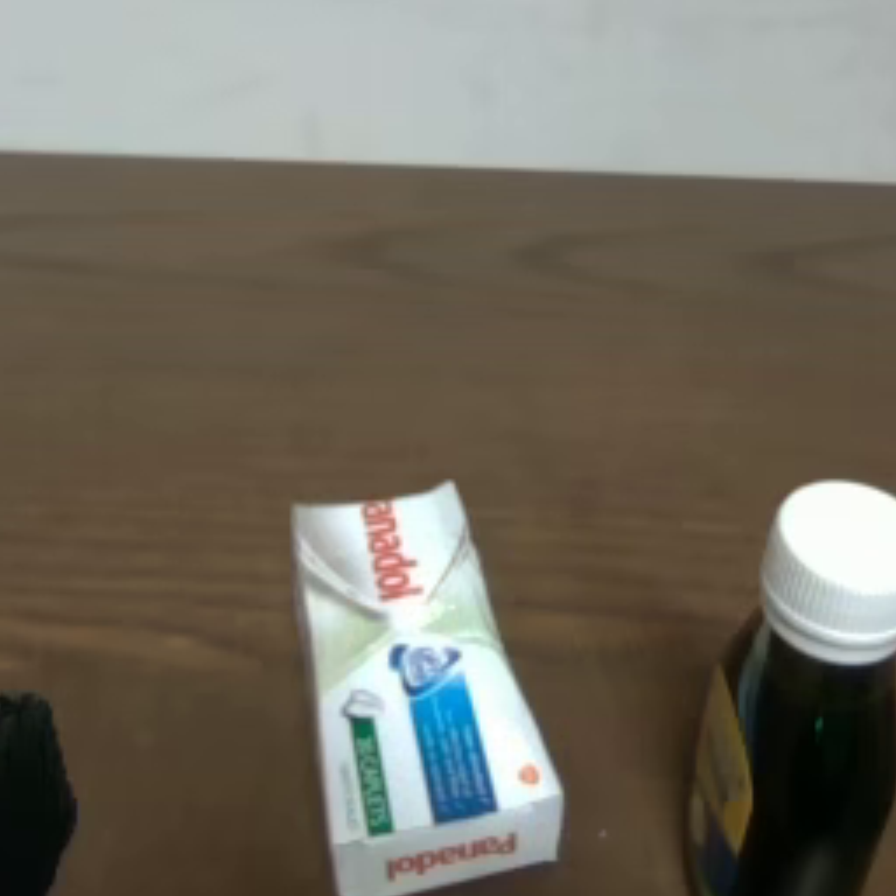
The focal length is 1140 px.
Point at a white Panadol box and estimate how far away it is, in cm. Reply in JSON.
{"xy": [442, 792], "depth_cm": 24.8}
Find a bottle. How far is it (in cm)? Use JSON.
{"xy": [792, 792], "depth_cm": 22.1}
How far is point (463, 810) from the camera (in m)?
0.246
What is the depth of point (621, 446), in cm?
41.5
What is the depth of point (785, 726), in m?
0.217
